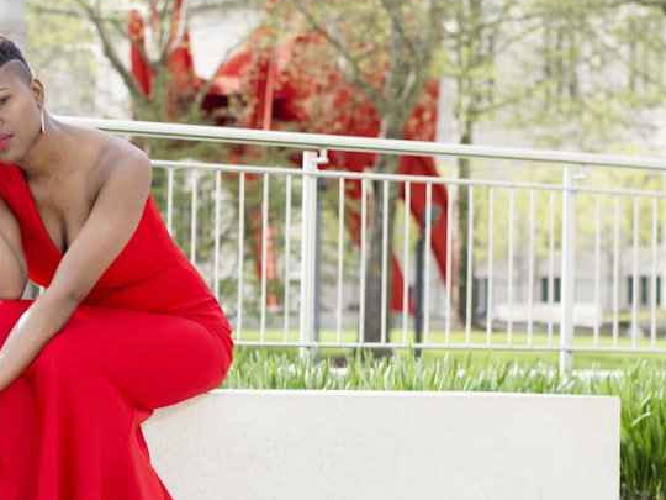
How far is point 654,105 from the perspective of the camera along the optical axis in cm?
2754

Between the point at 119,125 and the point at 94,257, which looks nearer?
the point at 94,257

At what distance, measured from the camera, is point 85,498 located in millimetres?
4510

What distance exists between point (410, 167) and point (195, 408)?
60.6ft

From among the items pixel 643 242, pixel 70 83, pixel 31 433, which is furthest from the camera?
pixel 643 242

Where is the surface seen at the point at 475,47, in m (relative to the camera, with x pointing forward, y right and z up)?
(25.13, 2.10, 2.99)

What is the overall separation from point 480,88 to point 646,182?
642 inches

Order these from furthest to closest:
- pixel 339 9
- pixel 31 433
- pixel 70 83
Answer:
pixel 70 83, pixel 339 9, pixel 31 433

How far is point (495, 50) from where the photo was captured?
27129 mm

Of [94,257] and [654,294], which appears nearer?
[94,257]

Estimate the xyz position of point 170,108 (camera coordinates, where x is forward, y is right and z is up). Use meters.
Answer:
(27.90, -2.69, 2.35)

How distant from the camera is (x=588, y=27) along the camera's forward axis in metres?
23.2

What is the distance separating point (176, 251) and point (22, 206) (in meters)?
0.47

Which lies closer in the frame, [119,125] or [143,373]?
[143,373]

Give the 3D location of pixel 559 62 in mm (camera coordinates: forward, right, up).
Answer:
(26530, 3516, 2919)

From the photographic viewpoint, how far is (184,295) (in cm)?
502

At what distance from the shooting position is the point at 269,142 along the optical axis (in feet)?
23.4

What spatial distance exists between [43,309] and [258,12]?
968 inches

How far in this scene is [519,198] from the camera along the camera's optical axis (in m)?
47.1

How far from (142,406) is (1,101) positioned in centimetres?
95

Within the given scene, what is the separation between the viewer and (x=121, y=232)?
187 inches

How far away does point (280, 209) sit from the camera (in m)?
13.3

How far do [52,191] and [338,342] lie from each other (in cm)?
326
